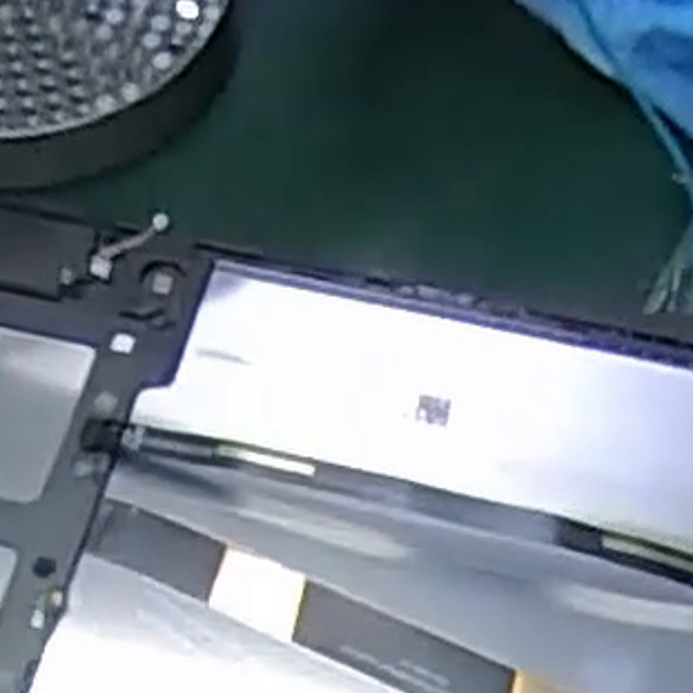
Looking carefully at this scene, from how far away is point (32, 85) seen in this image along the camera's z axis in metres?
0.39

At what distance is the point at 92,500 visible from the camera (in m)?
0.31

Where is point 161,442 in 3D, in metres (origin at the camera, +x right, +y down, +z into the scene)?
(-0.039, 0.020, 0.312)

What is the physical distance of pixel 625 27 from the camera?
38.4 centimetres

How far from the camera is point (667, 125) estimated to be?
39.3 centimetres

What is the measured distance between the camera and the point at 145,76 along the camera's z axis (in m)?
0.40

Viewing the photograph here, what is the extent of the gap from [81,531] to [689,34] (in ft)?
0.63

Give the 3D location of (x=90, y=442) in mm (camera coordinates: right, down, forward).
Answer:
(-55, 21, 315)

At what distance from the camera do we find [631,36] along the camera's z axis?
38.4cm

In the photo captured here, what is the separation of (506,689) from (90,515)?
0.09 m

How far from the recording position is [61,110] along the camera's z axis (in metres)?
0.39

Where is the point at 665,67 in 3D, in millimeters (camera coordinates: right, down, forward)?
(82, -71, 386)

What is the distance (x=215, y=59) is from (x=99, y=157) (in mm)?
39

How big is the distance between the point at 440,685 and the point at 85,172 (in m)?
0.17

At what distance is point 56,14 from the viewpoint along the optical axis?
40.6 centimetres

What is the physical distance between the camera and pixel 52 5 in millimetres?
407
